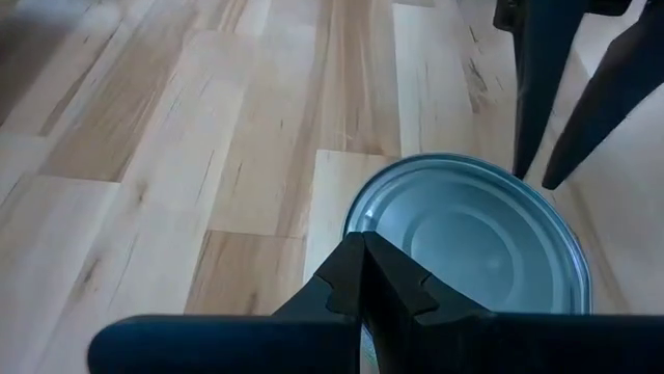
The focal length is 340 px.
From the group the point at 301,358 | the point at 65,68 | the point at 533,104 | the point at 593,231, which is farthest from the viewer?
the point at 65,68

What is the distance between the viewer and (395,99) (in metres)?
0.194

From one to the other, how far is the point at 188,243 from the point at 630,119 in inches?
10.12

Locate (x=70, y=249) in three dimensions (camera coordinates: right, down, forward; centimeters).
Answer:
(-10.7, 2.4, 13.5)

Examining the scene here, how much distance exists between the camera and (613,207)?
6.63 inches

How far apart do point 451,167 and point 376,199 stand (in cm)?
3.4

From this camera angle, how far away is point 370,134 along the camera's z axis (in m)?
0.179

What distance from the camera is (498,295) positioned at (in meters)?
0.107

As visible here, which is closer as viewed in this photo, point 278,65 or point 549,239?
point 549,239

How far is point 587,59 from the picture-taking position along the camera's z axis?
0.229 metres

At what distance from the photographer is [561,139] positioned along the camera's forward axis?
0.135 meters

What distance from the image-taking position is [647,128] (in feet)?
0.653

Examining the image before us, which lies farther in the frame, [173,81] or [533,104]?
[173,81]

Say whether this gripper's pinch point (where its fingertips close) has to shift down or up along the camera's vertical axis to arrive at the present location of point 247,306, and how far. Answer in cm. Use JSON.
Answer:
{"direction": "down", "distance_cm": 2.6}

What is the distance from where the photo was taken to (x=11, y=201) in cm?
14.3

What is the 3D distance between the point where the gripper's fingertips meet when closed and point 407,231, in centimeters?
1.7

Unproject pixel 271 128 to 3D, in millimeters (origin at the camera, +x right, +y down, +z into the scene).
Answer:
(-33, -32, 176)

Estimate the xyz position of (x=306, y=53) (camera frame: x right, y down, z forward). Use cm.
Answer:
(-1.7, -8.4, 20.8)

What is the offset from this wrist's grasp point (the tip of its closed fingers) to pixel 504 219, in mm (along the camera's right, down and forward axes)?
(51, -8, 10)

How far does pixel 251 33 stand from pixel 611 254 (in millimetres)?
231

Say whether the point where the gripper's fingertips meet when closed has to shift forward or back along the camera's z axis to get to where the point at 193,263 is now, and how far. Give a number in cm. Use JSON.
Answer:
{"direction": "forward", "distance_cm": 2.7}

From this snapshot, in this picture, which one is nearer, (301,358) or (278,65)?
(301,358)

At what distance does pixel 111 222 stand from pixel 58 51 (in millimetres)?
123

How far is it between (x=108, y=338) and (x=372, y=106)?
173 millimetres

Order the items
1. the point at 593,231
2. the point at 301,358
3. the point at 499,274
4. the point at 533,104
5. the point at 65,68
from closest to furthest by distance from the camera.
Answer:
the point at 301,358
the point at 499,274
the point at 533,104
the point at 593,231
the point at 65,68

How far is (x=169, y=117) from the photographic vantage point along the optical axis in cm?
17.3

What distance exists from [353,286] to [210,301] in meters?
0.084
